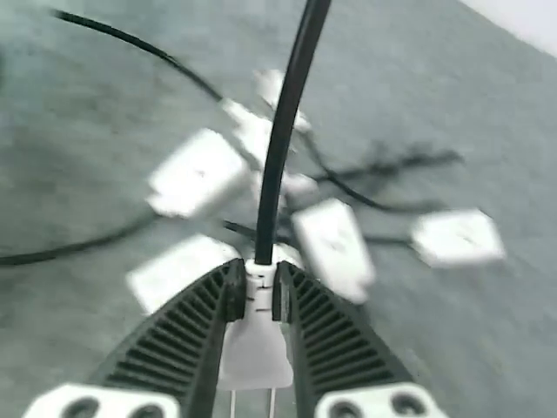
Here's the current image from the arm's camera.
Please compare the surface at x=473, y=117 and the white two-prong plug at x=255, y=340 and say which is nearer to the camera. The white two-prong plug at x=255, y=340 sits closer.
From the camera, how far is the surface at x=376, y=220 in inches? Somewhere near 11 inches.
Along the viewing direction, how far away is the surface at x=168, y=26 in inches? Depth: 12 inches.
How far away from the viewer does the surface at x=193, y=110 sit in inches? Approximately 11 inches.
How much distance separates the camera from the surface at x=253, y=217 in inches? That's 10 inches.
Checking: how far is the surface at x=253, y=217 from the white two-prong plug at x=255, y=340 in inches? It comes to 5 inches.
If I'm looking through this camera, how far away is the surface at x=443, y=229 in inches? Roughly 10 inches.
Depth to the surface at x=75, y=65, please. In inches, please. Maybe 10 inches.
